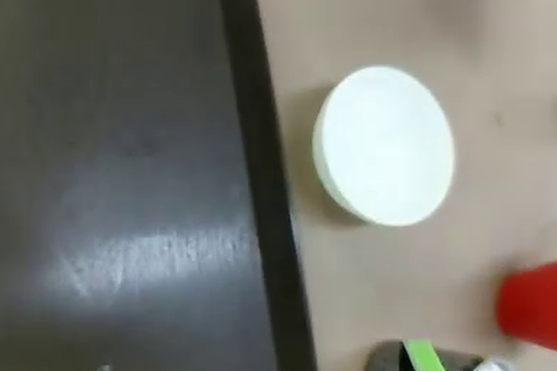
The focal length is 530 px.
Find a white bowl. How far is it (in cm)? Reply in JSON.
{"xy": [383, 147], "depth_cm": 31.4}
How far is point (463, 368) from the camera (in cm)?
27.8
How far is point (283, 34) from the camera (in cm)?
37.1
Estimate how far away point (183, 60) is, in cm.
34.6
